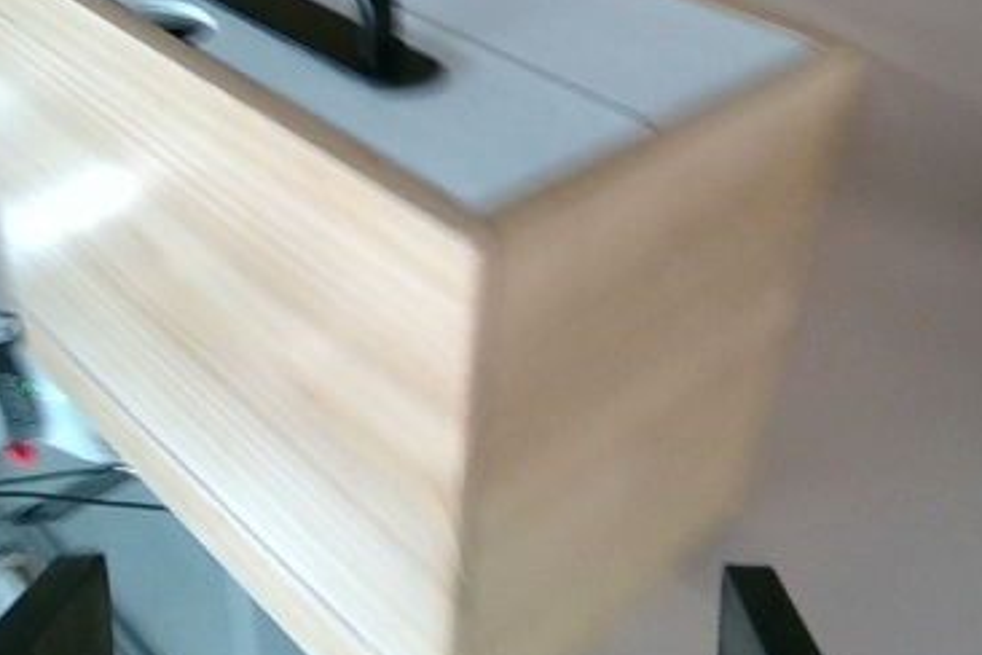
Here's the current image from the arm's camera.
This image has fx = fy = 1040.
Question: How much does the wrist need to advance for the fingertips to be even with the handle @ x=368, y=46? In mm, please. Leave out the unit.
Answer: 184

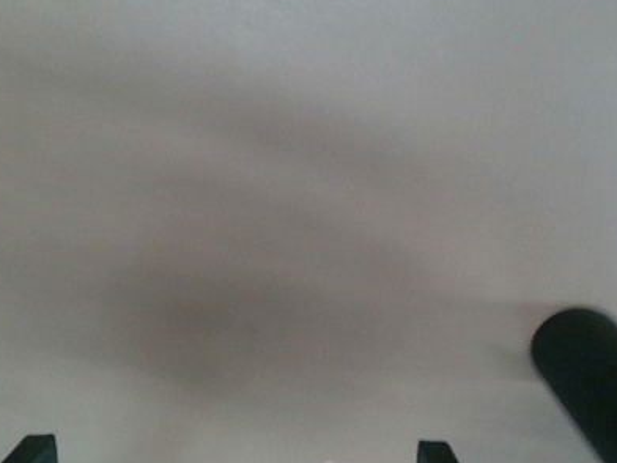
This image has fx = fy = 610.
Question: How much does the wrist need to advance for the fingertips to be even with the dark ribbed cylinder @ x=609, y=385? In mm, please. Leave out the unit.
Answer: 327

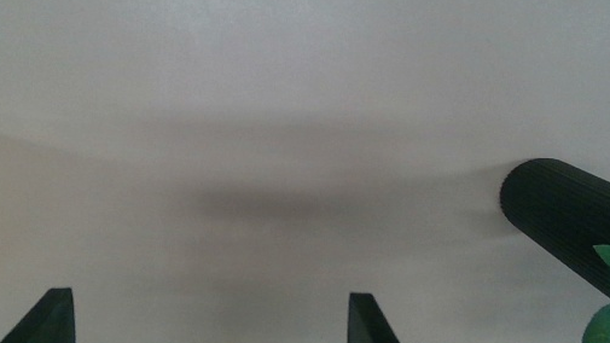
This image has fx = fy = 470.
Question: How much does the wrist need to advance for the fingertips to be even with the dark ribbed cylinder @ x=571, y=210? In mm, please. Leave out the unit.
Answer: 259

